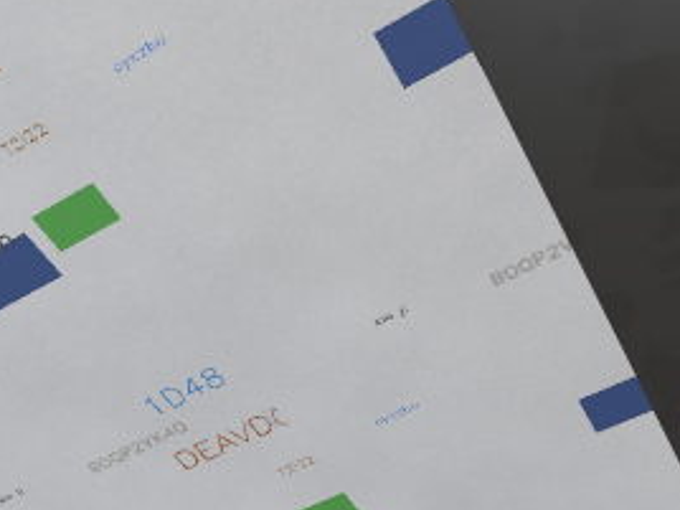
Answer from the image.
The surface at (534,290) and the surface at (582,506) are 0.050 m apart.
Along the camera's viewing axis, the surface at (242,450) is 0.172 m out.
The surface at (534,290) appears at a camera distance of 0.159 m.
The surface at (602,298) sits 0.161 m from the camera.
